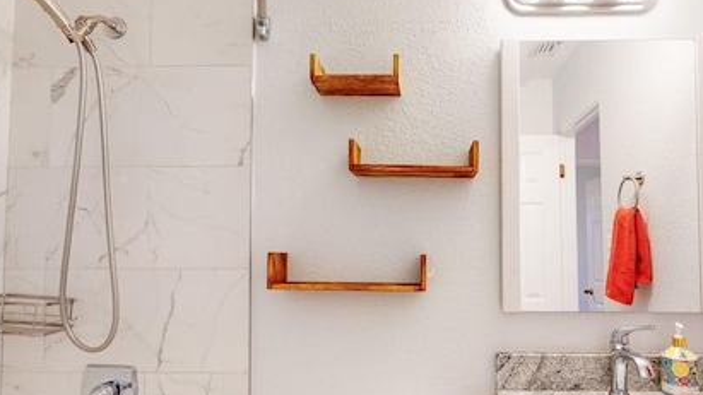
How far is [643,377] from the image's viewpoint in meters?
1.02

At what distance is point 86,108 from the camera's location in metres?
1.43

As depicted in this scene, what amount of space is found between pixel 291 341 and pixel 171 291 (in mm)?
350

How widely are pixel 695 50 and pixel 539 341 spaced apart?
2.97ft

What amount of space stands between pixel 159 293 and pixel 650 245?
1.33 metres

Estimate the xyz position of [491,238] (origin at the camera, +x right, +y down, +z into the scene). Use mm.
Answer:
(390, 114, 1246)

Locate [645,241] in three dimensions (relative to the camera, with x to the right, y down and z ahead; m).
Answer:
(0.79, 0.12, 1.16)

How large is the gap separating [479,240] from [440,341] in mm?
297

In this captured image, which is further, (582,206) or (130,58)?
(130,58)

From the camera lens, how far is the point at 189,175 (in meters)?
1.38

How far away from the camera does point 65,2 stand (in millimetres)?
1486

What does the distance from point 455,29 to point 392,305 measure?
787mm

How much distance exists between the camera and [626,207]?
3.83ft

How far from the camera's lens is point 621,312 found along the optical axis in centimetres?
116

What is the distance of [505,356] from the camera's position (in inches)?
46.8

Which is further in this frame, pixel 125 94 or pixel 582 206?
pixel 125 94

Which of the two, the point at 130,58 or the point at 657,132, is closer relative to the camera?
the point at 657,132

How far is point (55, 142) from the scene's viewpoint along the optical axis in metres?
1.44

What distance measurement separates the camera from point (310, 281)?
130 cm

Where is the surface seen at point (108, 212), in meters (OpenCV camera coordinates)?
(-0.58, 0.04, 1.24)

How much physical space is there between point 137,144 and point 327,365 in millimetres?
801
